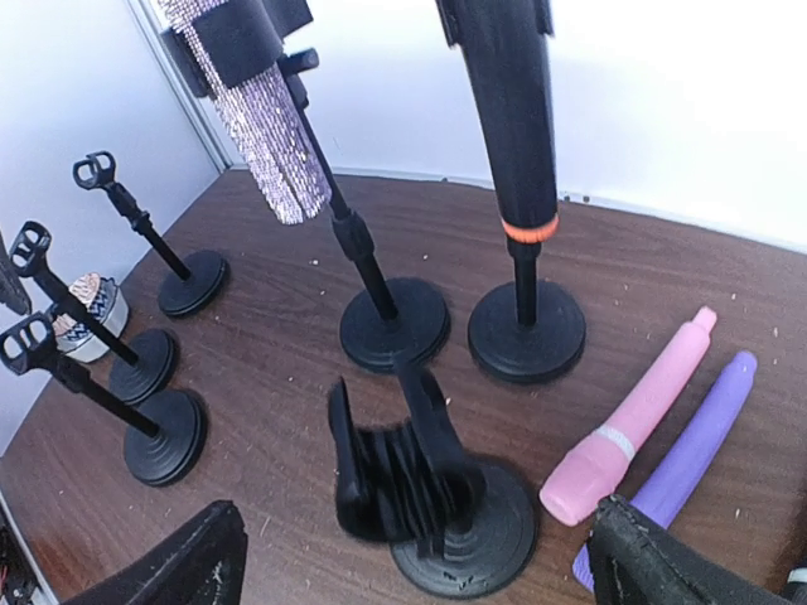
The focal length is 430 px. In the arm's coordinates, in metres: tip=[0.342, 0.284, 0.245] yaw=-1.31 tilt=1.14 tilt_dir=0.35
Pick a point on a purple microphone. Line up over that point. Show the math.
Purple microphone: pixel (665, 492)
Where the gripper would land: (477, 579)
Error right in the image ≈ 0.137 m
Error up in the image ≈ 0.037 m
Image right, in the arm's axes = (cos(yaw), sin(yaw)) = (cos(-1.31), sin(-1.31)) = (0.258, -0.966)
Image up, in the arm's axes = (-sin(yaw), cos(yaw)) = (0.966, 0.258)
Move = error right · image right + error up · image up = 0.137 · (0.258, -0.966) + 0.037 · (0.966, 0.258) = (0.071, -0.123) m
Goal = tip + move = (0.342, 0.284) + (0.071, -0.123) = (0.413, 0.161) m
Distance to move = √(0.071² + (-0.123)²) = 0.142 m
Lined up to begin with (within 0.02 m)? 0.142 ≥ 0.02, so no
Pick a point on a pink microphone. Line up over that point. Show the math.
Pink microphone: pixel (593, 469)
Where the gripper would land: (477, 579)
Error right in the image ≈ 0.086 m
Error up in the image ≈ 0.063 m
Image right, in the arm's axes = (cos(yaw), sin(yaw)) = (cos(-1.31), sin(-1.31)) = (0.258, -0.966)
Image up, in the arm's axes = (-sin(yaw), cos(yaw)) = (0.966, 0.258)
Move = error right · image right + error up · image up = 0.086 · (0.258, -0.966) + 0.063 · (0.966, 0.258) = (0.083, -0.067) m
Goal = tip + move = (0.342, 0.284) + (0.083, -0.067) = (0.425, 0.217) m
Distance to move = √(0.083² + (-0.067)²) = 0.107 m
Lined up to begin with (within 0.02 m)? 0.107 ≥ 0.02, so no
